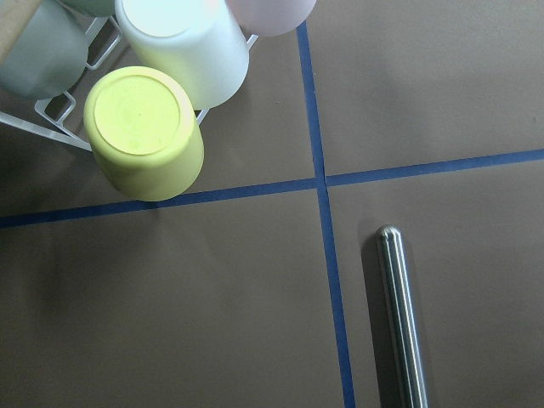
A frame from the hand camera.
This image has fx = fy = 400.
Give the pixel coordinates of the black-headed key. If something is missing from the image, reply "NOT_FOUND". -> NOT_FOUND
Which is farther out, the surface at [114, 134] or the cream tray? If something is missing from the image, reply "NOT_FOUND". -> NOT_FOUND
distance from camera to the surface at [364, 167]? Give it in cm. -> 36.5 centimetres
